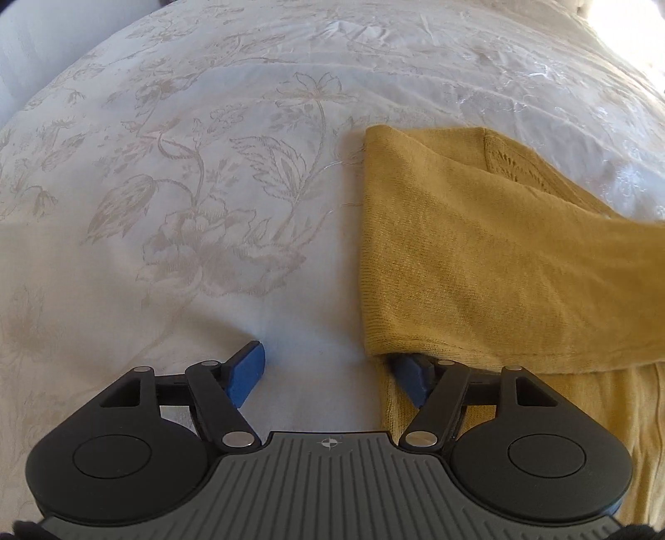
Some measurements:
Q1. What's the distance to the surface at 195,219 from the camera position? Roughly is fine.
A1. Approximately 6 in

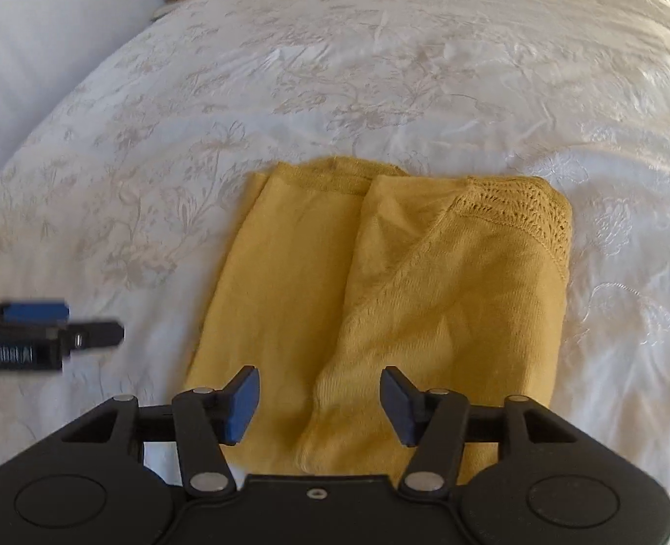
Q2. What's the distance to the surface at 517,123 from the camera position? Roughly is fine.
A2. Approximately 12 in

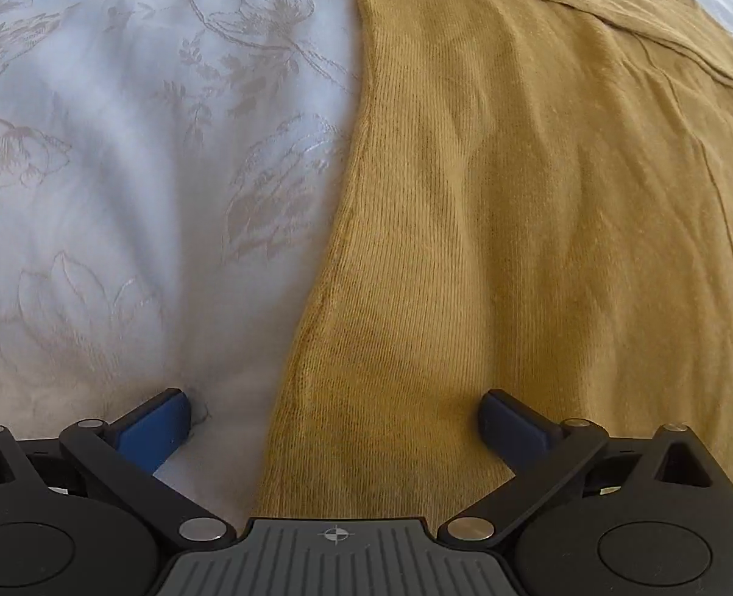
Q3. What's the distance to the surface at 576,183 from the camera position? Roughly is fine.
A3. Approximately 7 in

